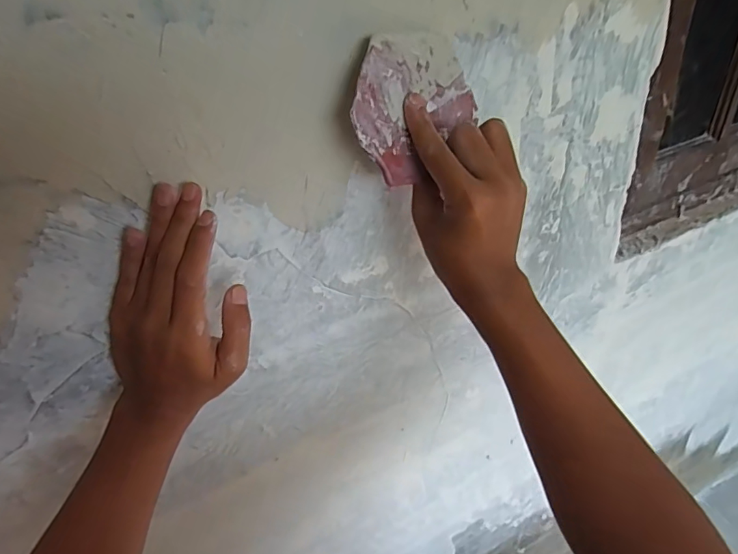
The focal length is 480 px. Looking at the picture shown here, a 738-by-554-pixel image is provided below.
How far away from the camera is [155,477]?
332 mm

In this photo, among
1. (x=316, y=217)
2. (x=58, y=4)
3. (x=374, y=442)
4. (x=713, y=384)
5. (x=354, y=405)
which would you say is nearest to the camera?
(x=58, y=4)

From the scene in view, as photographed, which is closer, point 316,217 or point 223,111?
point 223,111

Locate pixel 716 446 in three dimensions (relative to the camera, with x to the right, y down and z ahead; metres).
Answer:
(0.917, 0.448, 1.279)

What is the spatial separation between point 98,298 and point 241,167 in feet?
0.43

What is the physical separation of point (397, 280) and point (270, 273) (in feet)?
0.41

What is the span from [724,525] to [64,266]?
177.0 centimetres

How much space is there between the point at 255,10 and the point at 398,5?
0.10 m

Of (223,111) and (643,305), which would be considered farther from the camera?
(643,305)

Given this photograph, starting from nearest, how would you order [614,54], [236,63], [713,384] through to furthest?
[236,63] < [614,54] < [713,384]

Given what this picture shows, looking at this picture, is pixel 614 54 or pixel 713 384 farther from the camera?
pixel 713 384

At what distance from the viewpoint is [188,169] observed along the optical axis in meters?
0.32

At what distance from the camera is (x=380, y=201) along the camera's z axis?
1.310ft

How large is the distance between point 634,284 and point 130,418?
60.8cm

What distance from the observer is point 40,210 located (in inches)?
11.43

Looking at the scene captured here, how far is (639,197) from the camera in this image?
0.61 metres

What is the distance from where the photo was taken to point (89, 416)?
0.38 m

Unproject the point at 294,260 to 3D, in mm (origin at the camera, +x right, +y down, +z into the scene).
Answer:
(-60, -13, 391)

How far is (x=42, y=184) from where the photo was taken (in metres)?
0.28

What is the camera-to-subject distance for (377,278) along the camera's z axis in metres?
0.44

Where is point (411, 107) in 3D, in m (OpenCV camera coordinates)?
(0.028, -0.113, 0.323)

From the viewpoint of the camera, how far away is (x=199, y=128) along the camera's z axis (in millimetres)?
308

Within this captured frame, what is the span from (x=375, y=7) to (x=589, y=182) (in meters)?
0.30
